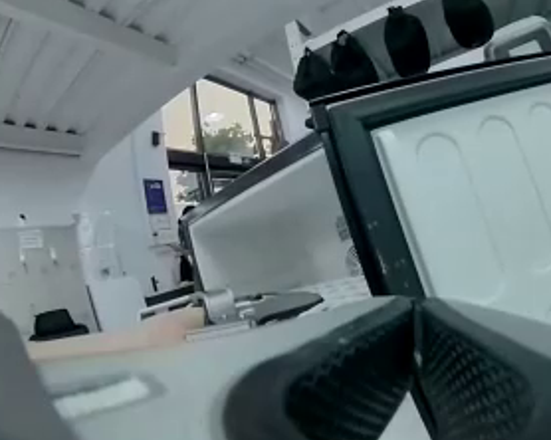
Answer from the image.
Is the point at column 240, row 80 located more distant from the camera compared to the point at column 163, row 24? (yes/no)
yes
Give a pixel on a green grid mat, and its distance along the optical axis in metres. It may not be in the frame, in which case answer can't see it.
can't see it
